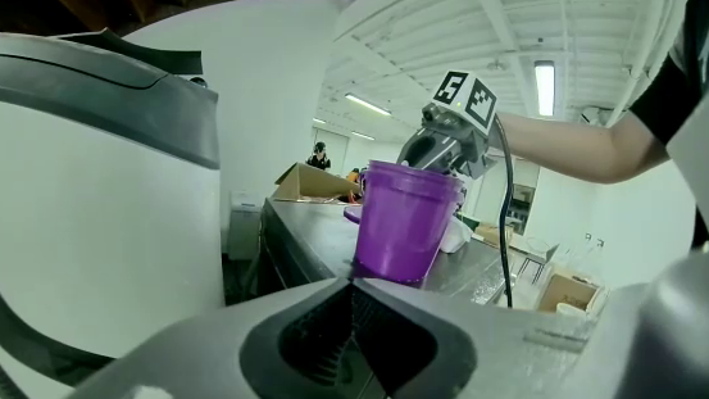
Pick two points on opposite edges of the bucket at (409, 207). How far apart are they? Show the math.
Actual span ~ 12.3 cm
Edge pixels: (361, 215), (443, 232)
Apparent span = sqrt((443 - 361)**2 + (232 - 215)**2) = 84 px
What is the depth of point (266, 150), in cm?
137.0
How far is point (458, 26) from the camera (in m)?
1.470
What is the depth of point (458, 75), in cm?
22.9
